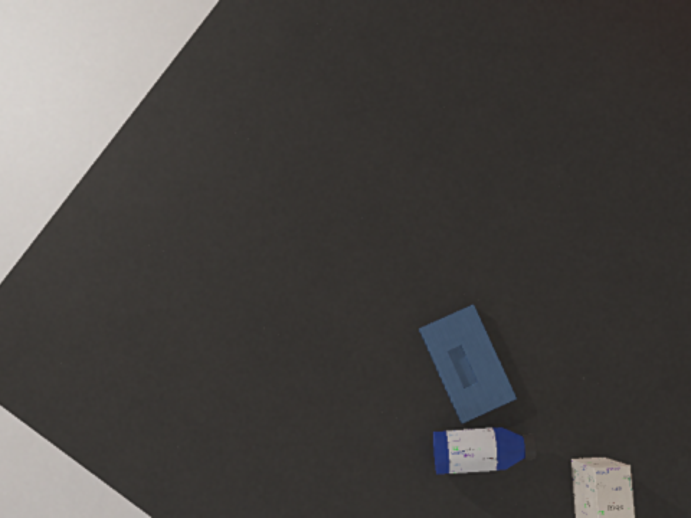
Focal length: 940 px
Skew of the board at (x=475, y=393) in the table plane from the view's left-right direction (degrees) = 66°
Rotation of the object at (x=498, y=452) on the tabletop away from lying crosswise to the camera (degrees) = 3°
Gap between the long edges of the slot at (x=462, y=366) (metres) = 0.019 meters
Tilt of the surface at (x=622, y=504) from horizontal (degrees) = 0°
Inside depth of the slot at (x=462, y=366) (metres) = 0.008 meters
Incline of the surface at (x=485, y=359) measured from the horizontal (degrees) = 0°
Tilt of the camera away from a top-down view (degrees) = 8°
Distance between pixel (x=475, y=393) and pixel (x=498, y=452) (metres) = 0.080 meters
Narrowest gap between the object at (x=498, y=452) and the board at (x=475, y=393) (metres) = 0.009 meters
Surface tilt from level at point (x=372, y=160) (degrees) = 0°
